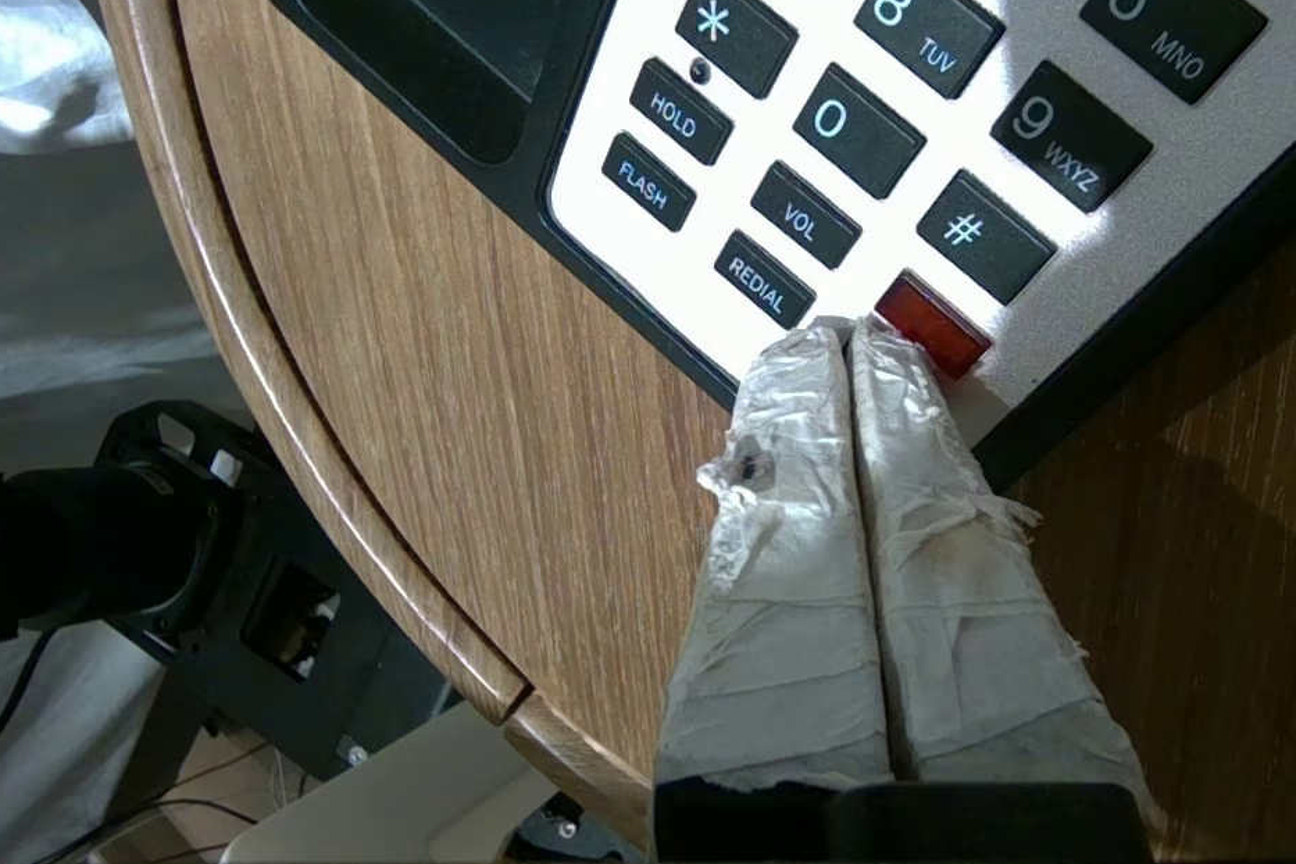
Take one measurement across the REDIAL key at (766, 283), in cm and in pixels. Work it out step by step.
Actual span: about 1.5 cm
Edge pixels: (724, 247), (803, 314)
Span in pixels = sqrt((803 - 724)^2 + (314 - 247)^2) = 104 px
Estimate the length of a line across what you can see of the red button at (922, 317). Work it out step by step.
Actual span: about 1.5 cm
Edge pixels: (889, 286), (974, 366)
Span in pixels = sqrt((974 - 889)^2 + (366 - 286)^2) = 117 px
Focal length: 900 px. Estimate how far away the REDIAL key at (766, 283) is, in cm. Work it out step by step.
Depth = focal length * actual span / span in pixels = 900 * 1.5 / 104 = 13.0 cm
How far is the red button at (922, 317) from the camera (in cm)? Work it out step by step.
Depth = focal length * actual span / span in pixels = 900 * 1.5 / 117 = 11.5 cm
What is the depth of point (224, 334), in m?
0.235
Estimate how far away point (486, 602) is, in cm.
23.4
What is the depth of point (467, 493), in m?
0.222
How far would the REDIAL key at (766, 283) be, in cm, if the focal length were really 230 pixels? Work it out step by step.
Depth = focal length * actual span / span in pixels = 230 * 1.5 / 104 = 3.3 cm
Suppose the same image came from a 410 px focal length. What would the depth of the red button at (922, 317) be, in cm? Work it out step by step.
Depth = focal length * actual span / span in pixels = 410 * 1.5 / 117 = 5.3 cm
